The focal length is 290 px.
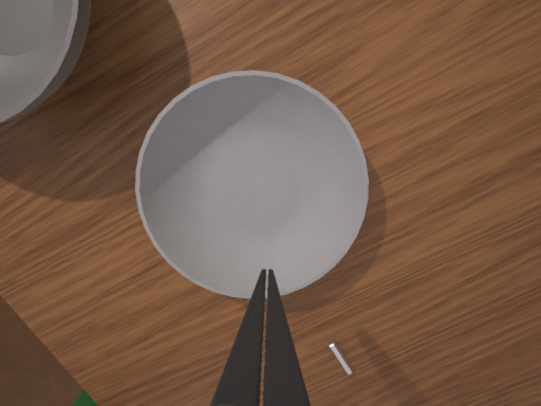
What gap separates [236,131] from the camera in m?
0.23

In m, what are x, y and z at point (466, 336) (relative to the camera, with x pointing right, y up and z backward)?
(0.191, -0.130, -0.283)

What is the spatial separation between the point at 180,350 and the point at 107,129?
8.39 inches

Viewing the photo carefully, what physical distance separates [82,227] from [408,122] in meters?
0.29

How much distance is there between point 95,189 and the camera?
24.4 centimetres

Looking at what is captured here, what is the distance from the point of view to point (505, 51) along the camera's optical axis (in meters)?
0.22

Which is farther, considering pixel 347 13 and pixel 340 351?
pixel 340 351

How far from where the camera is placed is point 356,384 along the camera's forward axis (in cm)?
29.6

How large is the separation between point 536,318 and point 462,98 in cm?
22.4

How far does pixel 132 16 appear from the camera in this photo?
0.21 meters

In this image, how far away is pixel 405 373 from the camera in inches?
11.56

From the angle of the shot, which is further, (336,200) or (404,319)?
(404,319)

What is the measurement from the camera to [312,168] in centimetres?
23.5

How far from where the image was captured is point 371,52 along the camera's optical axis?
21.9cm

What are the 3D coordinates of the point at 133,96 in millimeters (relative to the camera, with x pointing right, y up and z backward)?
(-106, 82, -226)

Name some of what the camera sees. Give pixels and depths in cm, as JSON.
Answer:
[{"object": "bowl", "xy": [252, 183], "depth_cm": 23.9}]

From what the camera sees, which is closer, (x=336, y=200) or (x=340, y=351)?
(x=336, y=200)

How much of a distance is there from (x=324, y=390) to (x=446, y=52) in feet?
1.06
